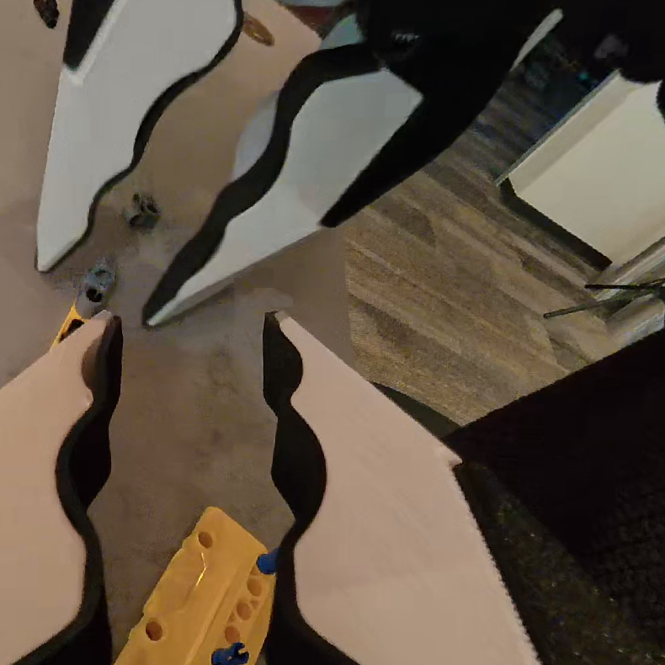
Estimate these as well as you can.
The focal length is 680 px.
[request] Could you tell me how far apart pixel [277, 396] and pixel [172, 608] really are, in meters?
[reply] Estimated: 0.076 meters.
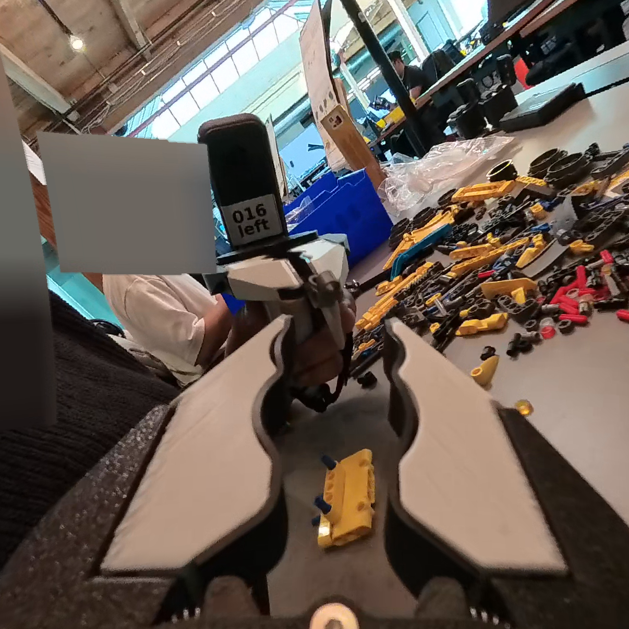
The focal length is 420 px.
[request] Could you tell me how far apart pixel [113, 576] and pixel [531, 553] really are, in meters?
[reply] Estimated: 0.063 meters.
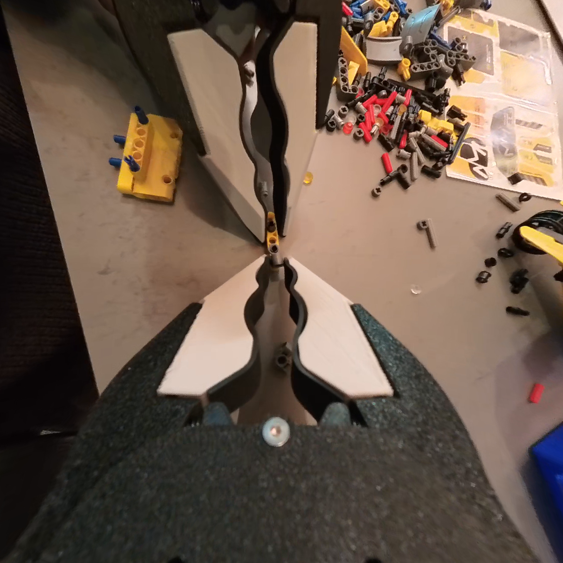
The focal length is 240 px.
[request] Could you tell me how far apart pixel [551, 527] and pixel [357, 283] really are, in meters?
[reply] Estimated: 0.231 meters.
